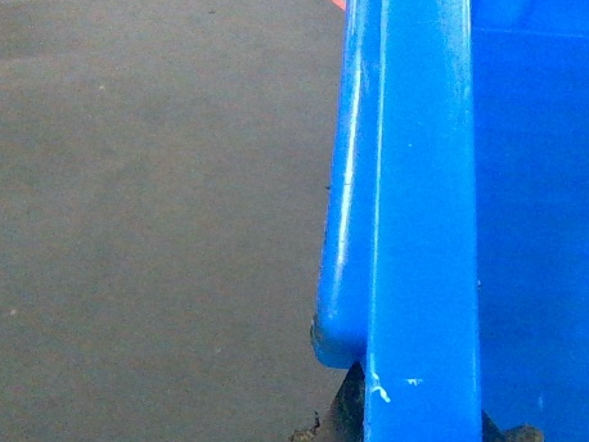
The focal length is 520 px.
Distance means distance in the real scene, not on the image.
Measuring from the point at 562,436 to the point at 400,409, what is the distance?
6.88 inches

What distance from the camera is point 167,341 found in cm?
42.2

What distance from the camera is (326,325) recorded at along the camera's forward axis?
0.078m

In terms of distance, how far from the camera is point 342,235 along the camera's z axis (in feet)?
0.268

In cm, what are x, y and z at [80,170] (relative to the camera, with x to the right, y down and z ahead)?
(-25.1, -5.9, 65.3)

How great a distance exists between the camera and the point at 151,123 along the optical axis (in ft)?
2.465

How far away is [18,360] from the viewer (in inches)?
16.28

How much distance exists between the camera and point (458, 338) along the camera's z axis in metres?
0.066

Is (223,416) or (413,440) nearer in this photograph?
(413,440)

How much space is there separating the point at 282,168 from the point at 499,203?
1.349 ft

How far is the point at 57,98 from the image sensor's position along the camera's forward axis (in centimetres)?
82.3

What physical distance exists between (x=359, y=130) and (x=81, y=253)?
0.484 metres

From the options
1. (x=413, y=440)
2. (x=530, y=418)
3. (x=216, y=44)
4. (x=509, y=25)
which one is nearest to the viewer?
(x=413, y=440)

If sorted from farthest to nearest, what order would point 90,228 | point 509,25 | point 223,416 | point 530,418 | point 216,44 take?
point 216,44 > point 90,228 > point 223,416 > point 509,25 > point 530,418

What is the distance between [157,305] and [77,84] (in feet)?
1.751

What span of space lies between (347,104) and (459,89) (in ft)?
0.062

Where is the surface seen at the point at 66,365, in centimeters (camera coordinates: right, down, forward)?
(-17.2, 11.1, 40.7)

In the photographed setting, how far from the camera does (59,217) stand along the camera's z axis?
0.570m

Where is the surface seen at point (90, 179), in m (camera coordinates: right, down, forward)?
(-0.233, -0.047, 0.635)

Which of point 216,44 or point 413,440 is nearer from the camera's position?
point 413,440

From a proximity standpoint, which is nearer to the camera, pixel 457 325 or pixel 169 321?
pixel 457 325

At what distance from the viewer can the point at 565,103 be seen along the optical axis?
0.256 m

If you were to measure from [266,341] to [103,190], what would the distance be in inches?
11.78
